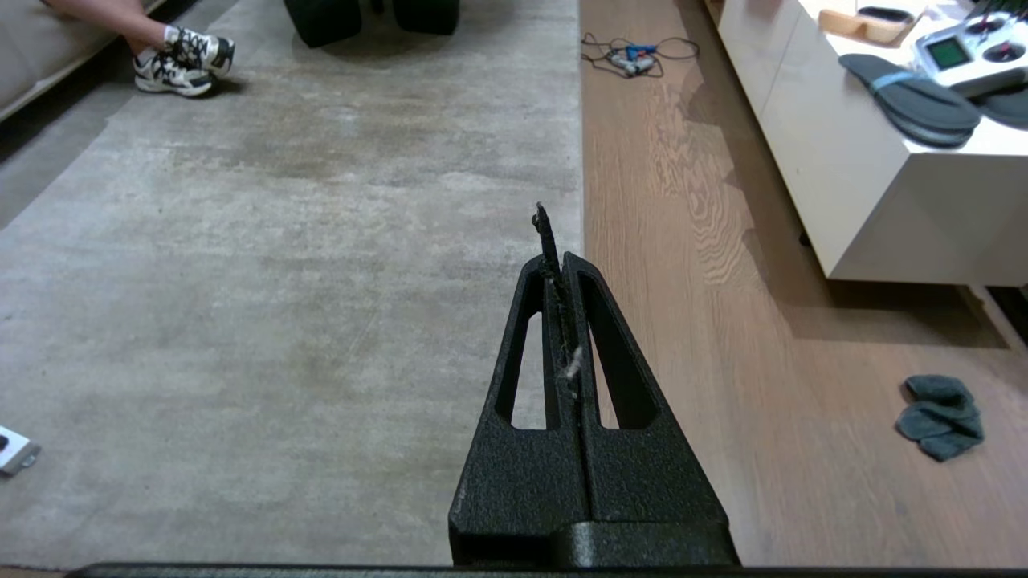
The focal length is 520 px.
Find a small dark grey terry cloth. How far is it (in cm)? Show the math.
Position in the image: (940, 420)
Edge pixels: (918, 375), (954, 456)
Span in the image = sqrt((954 - 918)**2 + (456 - 375)**2) = 89 px
Physical span ~ 14.9 cm
Distance = focal length * physical span / span in the image = 520 * 14.9 / 89 = 87.1 cm
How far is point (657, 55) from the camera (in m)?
1.860
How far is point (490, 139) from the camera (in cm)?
150.8
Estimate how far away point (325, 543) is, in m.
0.814
